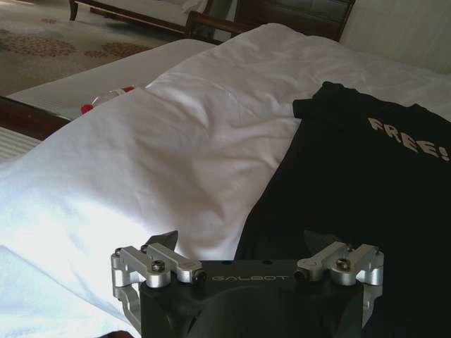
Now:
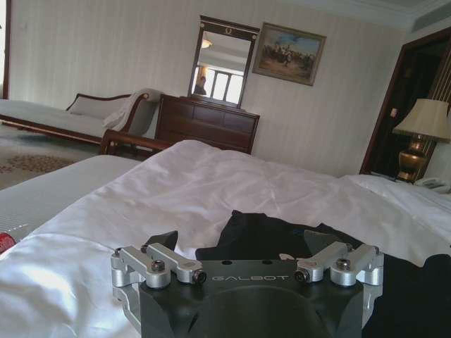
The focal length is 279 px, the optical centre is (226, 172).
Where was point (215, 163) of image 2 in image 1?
[303, 46]
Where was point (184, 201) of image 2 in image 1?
[276, 71]
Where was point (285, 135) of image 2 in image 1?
[382, 26]
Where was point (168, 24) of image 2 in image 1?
out of view
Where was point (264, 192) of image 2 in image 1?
[354, 74]
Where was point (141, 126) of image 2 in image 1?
[220, 13]
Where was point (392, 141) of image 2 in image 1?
out of view
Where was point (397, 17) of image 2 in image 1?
out of view
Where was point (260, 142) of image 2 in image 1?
[349, 35]
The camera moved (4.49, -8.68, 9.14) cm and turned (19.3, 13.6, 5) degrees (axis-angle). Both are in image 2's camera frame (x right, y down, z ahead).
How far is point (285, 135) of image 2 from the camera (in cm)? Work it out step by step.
In image 1: (382, 26)
Lens distortion: small
With the camera's turn undone = (382, 26) rotated by (-19.3, -13.6, -5) degrees = (286, 131)
Disparity in y = 131 - 135 = -4 px, too small to triangulate
Estimated depth ≈ 366.5 cm
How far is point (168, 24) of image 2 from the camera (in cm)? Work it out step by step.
In image 1: out of view, so can't triangulate
Estimated depth ≈ 338.5 cm
